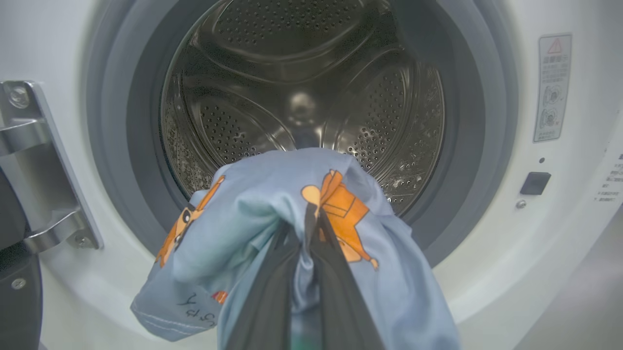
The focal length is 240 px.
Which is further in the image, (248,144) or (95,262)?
(248,144)

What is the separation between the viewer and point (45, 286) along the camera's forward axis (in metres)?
0.194

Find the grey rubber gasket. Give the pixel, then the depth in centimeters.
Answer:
(467, 146), 20.4 centimeters

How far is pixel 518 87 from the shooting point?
6.49 inches

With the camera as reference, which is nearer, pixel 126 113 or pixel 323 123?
pixel 126 113

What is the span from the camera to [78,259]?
0.669ft

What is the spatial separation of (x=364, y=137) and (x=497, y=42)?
382 millimetres

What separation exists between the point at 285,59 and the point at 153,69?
0.315 metres

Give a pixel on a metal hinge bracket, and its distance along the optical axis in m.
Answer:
(43,160), 0.158 m

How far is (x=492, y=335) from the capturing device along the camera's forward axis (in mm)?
281

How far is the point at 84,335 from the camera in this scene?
8.96 inches

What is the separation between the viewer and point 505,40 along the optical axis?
148 millimetres

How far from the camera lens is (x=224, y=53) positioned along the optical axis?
0.424 m

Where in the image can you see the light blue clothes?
(273, 203)

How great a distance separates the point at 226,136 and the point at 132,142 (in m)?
0.354

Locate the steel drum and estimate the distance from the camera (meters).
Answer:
(301, 97), 0.472 meters

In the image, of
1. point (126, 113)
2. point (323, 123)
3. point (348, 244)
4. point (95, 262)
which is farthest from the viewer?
point (323, 123)

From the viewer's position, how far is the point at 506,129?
0.178 meters

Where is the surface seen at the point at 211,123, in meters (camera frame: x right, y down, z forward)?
(-0.206, -0.138, 0.500)

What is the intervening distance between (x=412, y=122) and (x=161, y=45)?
18.04 inches

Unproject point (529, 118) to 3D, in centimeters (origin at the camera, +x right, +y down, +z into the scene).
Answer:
(17.2, -5.5, 17.5)
